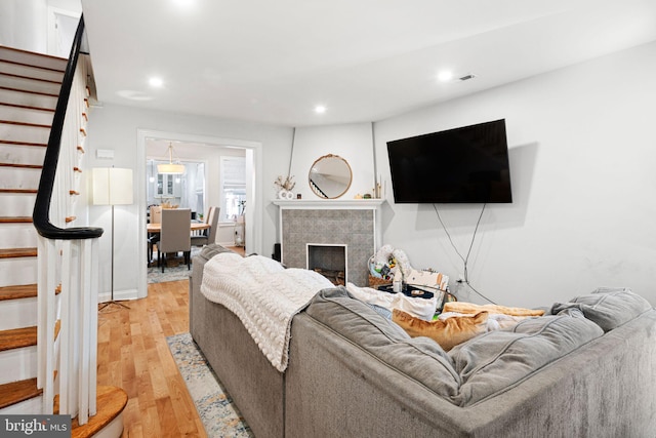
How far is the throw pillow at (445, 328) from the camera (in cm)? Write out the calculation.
Edge pixels: (392, 320), (486, 322)
True size: about 35.5 cm
Size in the image = sqrt((486 - 392)^2 + (322 - 320)^2) = 94 px
Focal length: about 340 px
Distance = focal length * true size / size in the image = 340 * 35.5 / 94 = 128.4 cm
